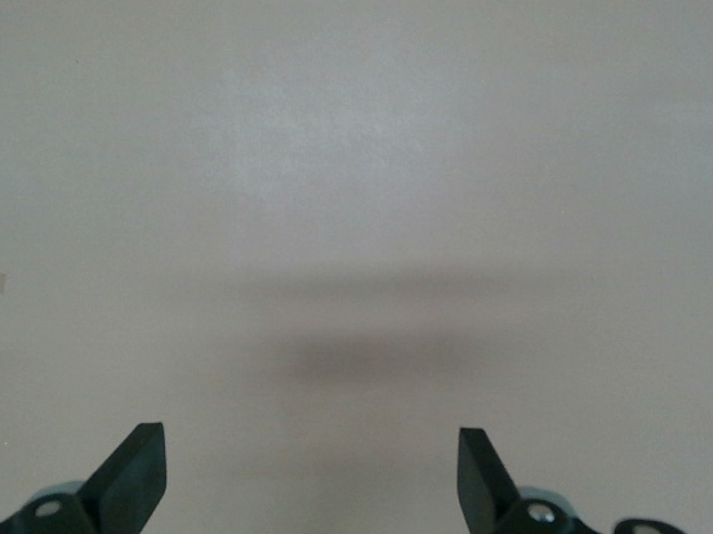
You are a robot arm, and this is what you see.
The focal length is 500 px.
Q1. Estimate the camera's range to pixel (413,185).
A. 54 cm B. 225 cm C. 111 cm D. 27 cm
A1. A

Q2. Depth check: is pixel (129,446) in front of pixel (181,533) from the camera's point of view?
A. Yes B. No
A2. A

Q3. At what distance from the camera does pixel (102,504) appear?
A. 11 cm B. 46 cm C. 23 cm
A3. A

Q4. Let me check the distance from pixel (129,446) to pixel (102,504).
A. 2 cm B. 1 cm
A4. A

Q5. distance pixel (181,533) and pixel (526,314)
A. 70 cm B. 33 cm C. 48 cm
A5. C

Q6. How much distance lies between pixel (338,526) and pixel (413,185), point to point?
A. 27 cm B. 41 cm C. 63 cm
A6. B

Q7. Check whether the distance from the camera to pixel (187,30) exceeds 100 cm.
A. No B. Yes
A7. A

